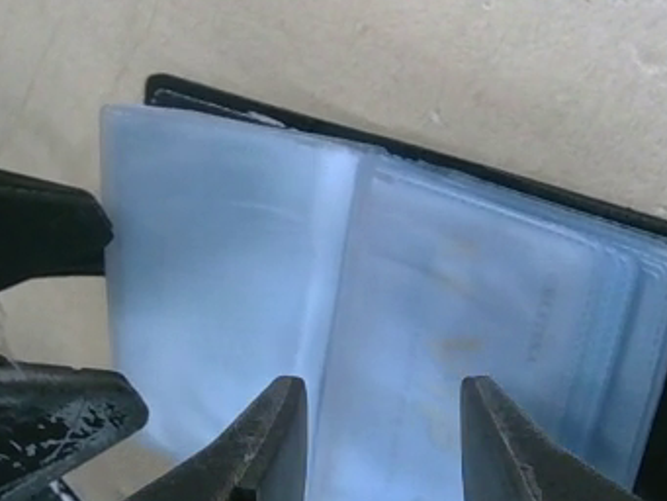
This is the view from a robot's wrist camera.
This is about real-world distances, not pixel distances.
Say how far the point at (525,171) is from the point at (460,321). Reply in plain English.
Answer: Looks like 3.2 cm.
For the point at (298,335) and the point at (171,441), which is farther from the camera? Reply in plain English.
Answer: The point at (171,441) is farther.
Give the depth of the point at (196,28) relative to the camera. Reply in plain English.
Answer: Looks like 22.1 cm.
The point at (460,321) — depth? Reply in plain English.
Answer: I'd estimate 16.5 cm.
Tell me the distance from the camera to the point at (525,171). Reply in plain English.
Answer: Roughly 16.5 cm from the viewpoint.
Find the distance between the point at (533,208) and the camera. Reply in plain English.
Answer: Around 15.7 cm.
